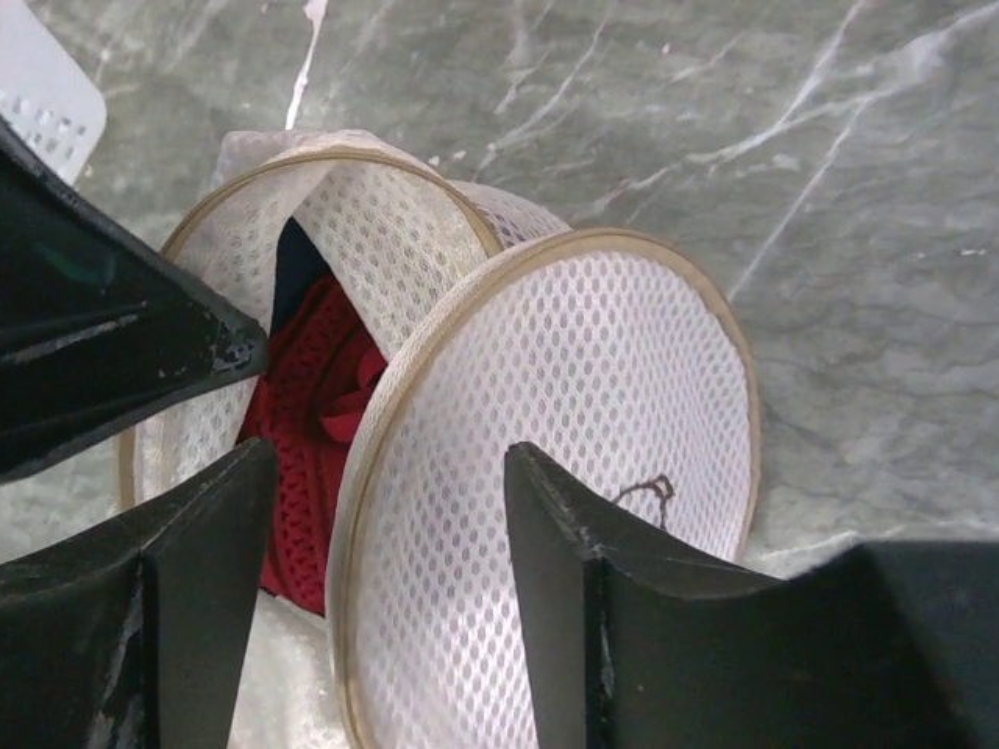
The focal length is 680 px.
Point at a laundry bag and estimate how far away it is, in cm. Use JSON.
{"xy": [553, 339], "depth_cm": 16.5}
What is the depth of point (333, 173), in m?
0.168
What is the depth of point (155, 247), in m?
0.316
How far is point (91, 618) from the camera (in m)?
0.066
